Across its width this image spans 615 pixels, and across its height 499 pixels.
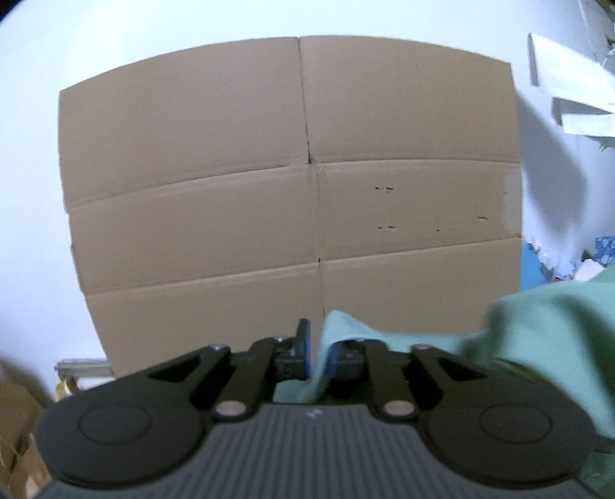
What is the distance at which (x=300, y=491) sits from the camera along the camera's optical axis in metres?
0.035

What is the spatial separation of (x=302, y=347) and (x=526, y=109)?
2.538 feet

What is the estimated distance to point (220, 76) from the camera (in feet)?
1.171

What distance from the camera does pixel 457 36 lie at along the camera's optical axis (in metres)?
0.409

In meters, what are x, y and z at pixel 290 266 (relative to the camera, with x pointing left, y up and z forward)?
(0.041, -0.019, 0.447)

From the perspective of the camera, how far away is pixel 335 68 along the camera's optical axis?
0.378 m

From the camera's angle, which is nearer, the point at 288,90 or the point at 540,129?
the point at 288,90

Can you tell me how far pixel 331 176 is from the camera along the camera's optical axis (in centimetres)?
42.3

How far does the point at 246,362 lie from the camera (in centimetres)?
8.3

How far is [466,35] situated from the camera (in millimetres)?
409

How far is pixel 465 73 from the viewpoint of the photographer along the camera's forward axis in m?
0.397

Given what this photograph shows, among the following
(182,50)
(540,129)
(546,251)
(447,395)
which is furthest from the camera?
(546,251)

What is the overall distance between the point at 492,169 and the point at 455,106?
142mm

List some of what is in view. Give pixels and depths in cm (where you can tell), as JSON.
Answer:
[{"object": "pale green garment", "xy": [538, 338]}, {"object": "large flattened cardboard sheet", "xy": [292, 184], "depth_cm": 41.8}]

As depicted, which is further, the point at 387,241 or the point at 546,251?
the point at 546,251

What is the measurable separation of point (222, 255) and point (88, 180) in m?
0.284

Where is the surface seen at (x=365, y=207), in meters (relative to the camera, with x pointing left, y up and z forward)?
(-0.077, 0.076, 0.441)

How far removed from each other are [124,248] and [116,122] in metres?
0.215
